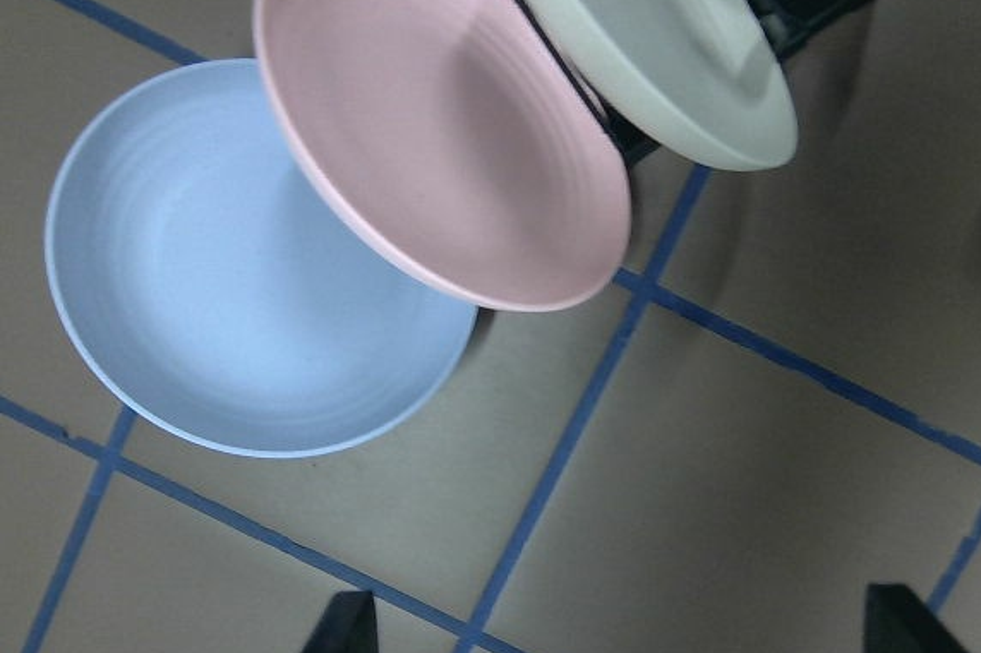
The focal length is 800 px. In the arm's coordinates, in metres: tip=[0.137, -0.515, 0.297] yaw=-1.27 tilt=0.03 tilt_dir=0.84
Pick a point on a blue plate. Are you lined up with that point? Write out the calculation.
Blue plate: pixel (218, 299)
Going straight down, the gripper lands at: (586, 370)
Gap right in the picture: about -0.196 m
Gap up in the picture: about 0.049 m
Picture right, in the arm's axes = (cos(yaw), sin(yaw)) = (cos(-1.27), sin(-1.27)) = (0.296, -0.955)
Picture up, in the arm's axes = (-sin(yaw), cos(yaw)) = (0.955, 0.296)
Move = gap right * picture right + gap up * picture up = -0.196 * (0.296, -0.955) + 0.049 * (0.955, 0.296) = (-0.011, 0.202) m
Goal = tip + move = (0.137, -0.515) + (-0.011, 0.202) = (0.126, -0.313) m
Distance to move = sqrt((-0.011)^2 + 0.202^2) = 0.202 m
Lined up (within 0.02 m)? 0.202 >= 0.02, so no
